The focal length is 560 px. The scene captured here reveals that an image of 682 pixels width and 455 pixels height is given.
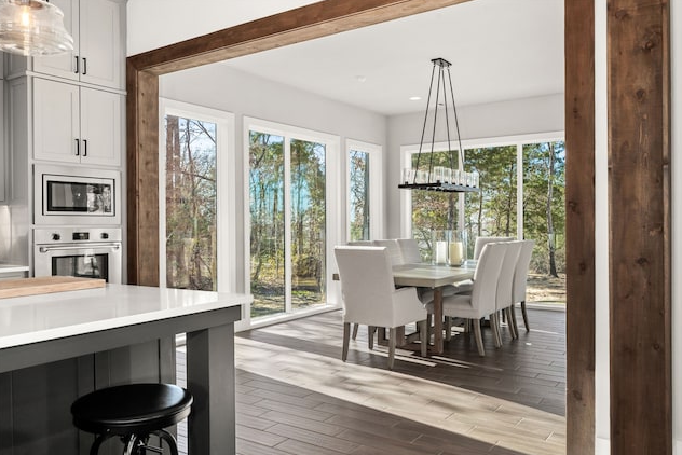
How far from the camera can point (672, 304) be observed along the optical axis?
7.07 ft

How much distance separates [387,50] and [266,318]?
311cm

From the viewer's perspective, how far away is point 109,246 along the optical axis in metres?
4.04

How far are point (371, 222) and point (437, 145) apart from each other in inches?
57.4

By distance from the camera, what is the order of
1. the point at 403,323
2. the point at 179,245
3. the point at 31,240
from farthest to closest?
the point at 179,245, the point at 403,323, the point at 31,240

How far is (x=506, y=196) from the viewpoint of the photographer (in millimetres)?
7477

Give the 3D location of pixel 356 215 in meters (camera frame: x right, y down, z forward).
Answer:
(0.22, -0.17, 7.85)

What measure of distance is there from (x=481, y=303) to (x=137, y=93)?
125 inches

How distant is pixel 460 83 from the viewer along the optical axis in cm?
638

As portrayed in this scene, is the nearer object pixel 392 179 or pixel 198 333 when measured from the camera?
pixel 198 333

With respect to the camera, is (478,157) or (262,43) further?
(478,157)

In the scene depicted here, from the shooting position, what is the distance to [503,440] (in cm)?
289

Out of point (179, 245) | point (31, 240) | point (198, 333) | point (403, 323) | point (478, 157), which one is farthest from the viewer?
point (478, 157)

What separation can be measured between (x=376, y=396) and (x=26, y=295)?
2.24 meters

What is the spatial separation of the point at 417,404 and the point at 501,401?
0.54 metres

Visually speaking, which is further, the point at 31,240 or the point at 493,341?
the point at 493,341

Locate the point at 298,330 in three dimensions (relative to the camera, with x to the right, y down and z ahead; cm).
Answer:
(-44, 107, 582)

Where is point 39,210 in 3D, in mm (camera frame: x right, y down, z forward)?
(-1948, -108, 3602)

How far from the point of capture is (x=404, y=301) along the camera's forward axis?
14.4 ft

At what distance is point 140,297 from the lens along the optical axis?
2117mm

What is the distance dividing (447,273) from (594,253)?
2.54m

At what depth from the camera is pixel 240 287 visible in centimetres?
588

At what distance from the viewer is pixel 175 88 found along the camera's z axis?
16.9 feet
